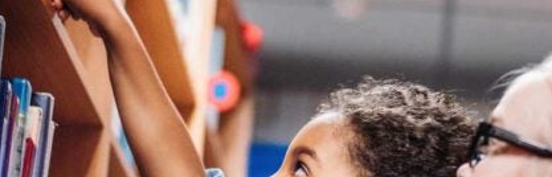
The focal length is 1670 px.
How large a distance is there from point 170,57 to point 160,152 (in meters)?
1.04

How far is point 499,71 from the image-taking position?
5.92 m

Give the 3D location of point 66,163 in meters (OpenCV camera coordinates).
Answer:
(-0.30, 0.11, 2.38)

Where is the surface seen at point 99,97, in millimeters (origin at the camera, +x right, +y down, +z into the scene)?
(-247, 12, 2355)

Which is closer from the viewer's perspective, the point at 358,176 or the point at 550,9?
the point at 358,176

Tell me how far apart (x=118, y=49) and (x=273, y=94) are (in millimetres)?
4172

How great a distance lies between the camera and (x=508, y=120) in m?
1.77

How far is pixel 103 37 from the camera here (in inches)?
83.9

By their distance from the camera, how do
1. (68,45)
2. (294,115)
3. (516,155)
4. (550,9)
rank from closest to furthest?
1. (516,155)
2. (68,45)
3. (550,9)
4. (294,115)

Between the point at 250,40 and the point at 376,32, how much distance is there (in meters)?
1.01

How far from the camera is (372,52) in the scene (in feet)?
19.0

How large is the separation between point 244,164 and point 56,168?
2534 millimetres

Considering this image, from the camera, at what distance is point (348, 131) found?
229 centimetres

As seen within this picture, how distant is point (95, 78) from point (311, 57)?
358 cm

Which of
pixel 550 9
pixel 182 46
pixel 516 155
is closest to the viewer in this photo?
pixel 516 155

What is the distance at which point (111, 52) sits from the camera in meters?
2.14

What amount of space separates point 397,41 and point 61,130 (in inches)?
132

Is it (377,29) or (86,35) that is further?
(377,29)

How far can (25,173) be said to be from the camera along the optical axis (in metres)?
2.04

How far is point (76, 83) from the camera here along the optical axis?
7.20ft

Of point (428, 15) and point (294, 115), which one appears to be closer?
point (428, 15)

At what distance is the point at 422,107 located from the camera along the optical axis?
90.7 inches

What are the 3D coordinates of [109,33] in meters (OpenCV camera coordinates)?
(-0.21, -0.07, 2.11)
